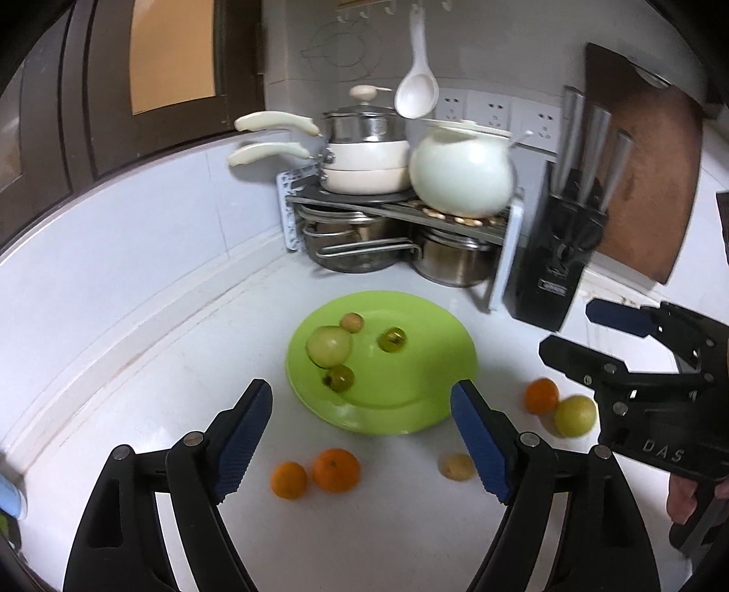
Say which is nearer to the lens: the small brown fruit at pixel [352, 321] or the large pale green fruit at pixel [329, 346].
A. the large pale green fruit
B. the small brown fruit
A.
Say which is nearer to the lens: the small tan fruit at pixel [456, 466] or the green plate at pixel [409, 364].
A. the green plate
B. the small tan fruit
B.
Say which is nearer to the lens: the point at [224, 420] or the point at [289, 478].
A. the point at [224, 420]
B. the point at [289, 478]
A.
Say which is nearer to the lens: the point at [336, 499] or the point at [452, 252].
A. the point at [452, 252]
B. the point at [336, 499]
B.
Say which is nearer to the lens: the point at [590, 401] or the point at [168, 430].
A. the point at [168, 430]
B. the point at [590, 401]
B.
